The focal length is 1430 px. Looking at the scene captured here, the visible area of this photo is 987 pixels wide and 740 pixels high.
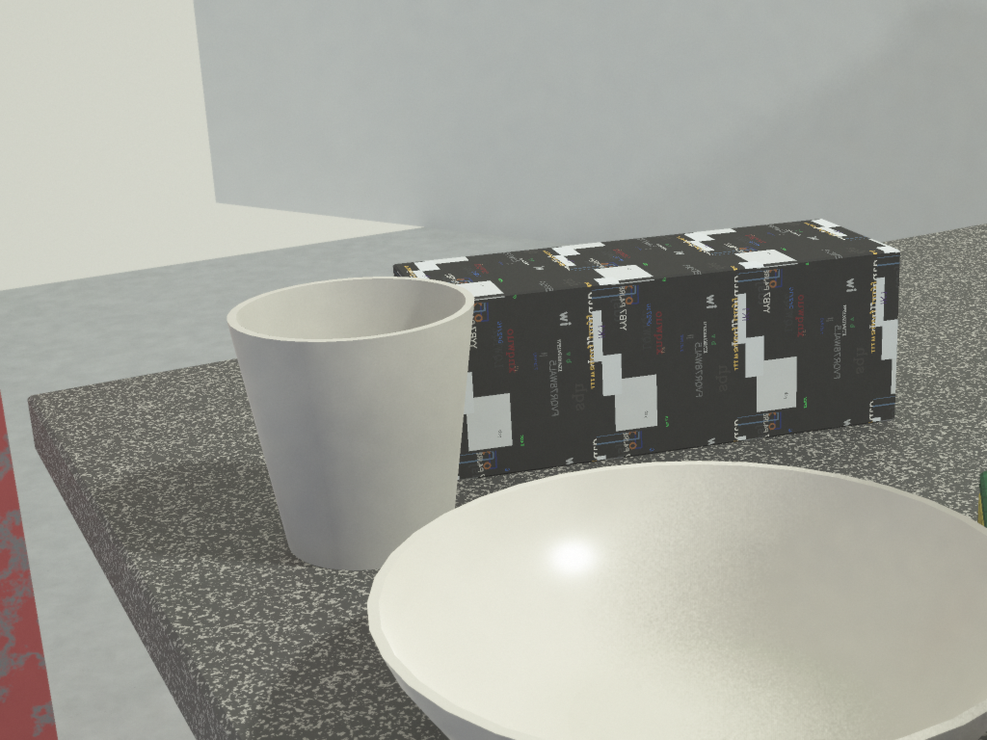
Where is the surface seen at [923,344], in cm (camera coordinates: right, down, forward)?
(21.1, -1.3, 70.2)

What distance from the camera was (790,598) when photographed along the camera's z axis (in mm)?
425

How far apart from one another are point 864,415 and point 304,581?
9.93 inches

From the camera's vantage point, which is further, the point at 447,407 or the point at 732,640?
the point at 447,407

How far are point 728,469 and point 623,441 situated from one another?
0.13 meters

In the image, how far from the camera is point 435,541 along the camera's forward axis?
1.348 feet

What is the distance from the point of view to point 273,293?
51.6 cm

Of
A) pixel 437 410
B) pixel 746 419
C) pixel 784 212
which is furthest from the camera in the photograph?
pixel 784 212

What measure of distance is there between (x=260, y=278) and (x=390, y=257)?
0.45 metres

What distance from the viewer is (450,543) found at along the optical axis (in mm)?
416

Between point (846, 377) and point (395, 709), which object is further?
point (846, 377)

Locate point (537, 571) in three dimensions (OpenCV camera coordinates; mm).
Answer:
(13, 61, 430)

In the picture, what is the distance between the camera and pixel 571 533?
440 millimetres

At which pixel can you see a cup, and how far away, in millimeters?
[357,409], 462 millimeters

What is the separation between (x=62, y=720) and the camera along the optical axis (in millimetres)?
2039

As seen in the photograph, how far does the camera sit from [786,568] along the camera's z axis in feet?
1.41

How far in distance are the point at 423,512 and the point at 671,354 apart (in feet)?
0.44

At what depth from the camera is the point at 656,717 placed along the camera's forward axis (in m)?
0.38
